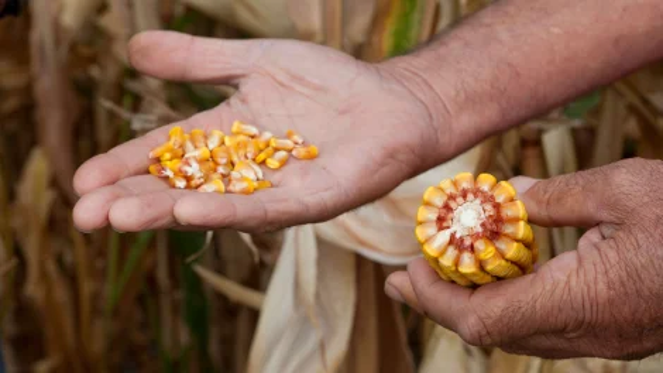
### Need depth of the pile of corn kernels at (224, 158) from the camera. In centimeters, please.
The pile of corn kernels at (224, 158) sits about 68 cm away.

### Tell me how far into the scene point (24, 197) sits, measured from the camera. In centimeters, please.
It's about 86 cm away.

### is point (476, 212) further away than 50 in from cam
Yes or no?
no

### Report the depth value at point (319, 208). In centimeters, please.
Roughly 65 cm from the viewpoint.

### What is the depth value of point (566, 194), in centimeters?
About 60 cm from the camera.

